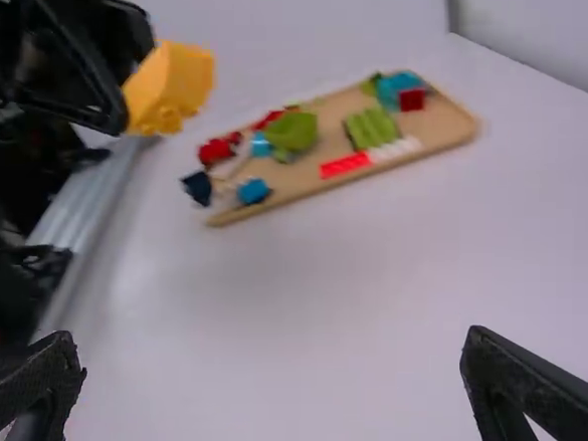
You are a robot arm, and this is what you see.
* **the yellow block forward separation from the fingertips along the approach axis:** 4 inches
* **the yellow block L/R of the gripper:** left
